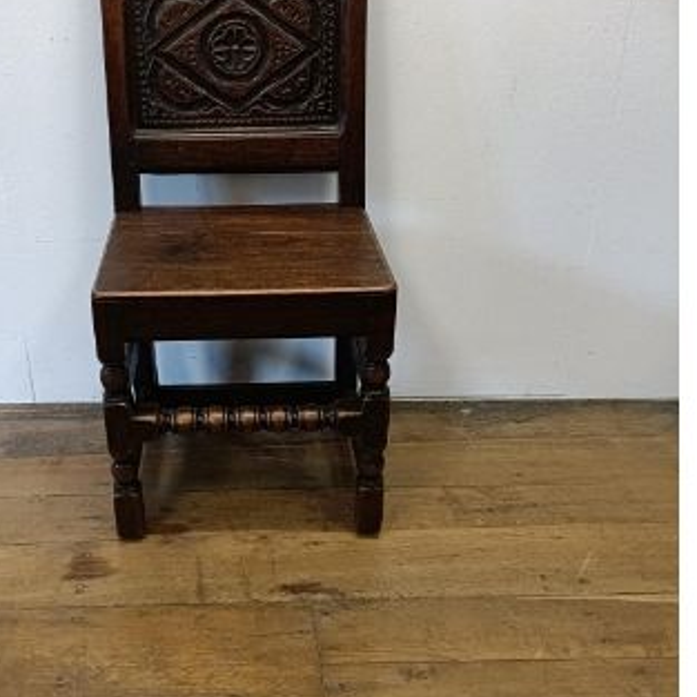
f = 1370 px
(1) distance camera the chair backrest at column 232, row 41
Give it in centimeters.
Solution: ~228.1 centimeters.
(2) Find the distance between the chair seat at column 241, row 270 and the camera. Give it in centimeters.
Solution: ~211.3 centimeters.
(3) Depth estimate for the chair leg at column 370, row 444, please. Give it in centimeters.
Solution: ~220.0 centimeters.
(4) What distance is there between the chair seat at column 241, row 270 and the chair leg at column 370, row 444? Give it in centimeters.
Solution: ~35.6 centimeters.
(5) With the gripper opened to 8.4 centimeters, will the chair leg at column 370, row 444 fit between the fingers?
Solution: Yes.
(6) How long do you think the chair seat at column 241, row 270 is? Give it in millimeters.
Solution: ~444 millimeters.
